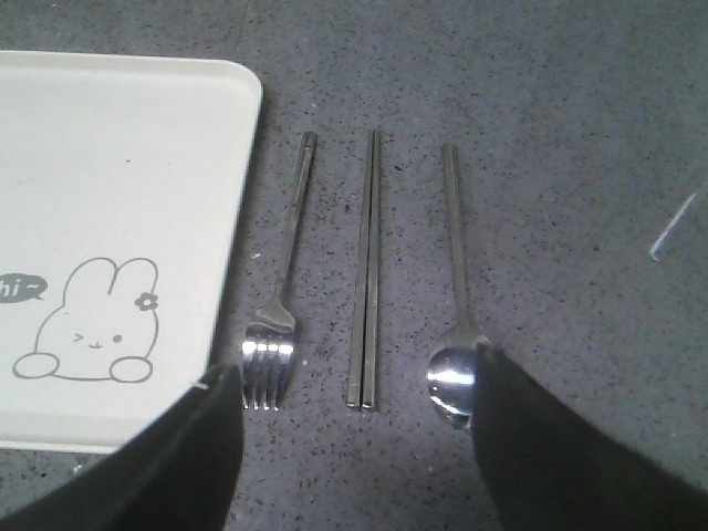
Can you see whether the surface at [435, 450] or the surface at [179, 186] is farther from the camera? the surface at [179, 186]
Can you see whether the surface at [375, 289] or the surface at [690, 110] is farther from the camera? the surface at [690, 110]
How far away does the surface at [287, 124] sit from the point where this was shot? [mm] approx. 369 millimetres
What's the z-distance of the surface at [260, 160] from the camera? [mm] approx. 350 millimetres
Estimate the distance from the camera to the surface at [410, 96]. [mm] approx. 386 millimetres
Could you tell me how far apart the surface at [690, 110] and the surface at [435, 450] really are? [mm] approx. 302 millimetres
